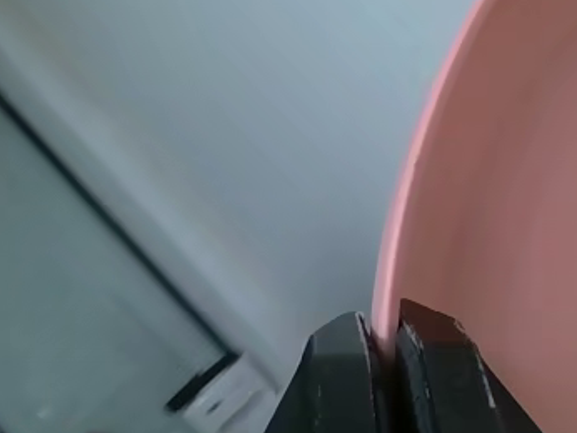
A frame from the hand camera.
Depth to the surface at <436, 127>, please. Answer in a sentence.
Looking through the camera, the surface at <436, 127> is about 9.2 cm away.
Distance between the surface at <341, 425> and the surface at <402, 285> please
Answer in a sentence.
The distance separating the surface at <341, 425> and the surface at <402, 285> is roughly 3.4 cm.
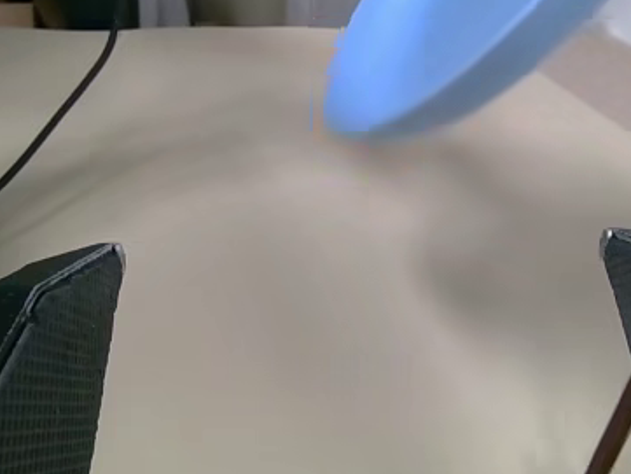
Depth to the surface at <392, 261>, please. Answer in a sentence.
Looking through the camera, the surface at <392, 261> is about 39.8 cm away.
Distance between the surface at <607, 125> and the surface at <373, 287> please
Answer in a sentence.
The distance separating the surface at <607, 125> and the surface at <373, 287> is roughly 36.0 cm.
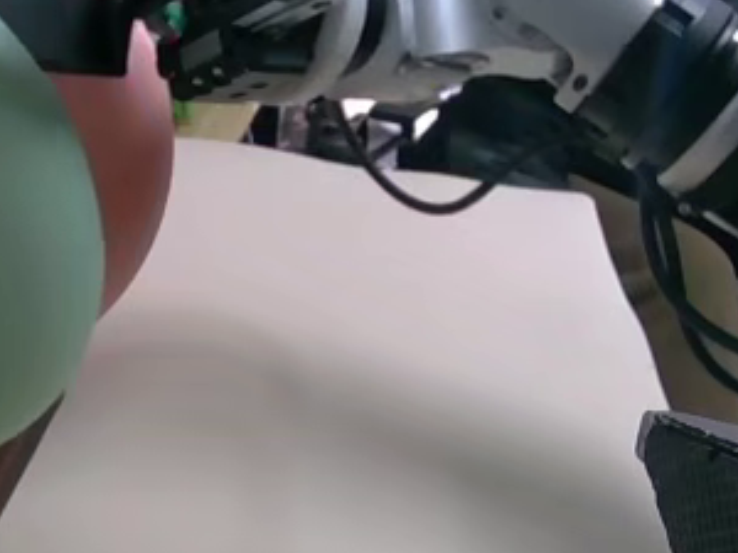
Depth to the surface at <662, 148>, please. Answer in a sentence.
Looking through the camera, the surface at <662, 148> is about 35.7 cm away.
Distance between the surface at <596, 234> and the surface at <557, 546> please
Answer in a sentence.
The distance separating the surface at <596, 234> and the surface at <557, 546> is roughly 36.7 cm.
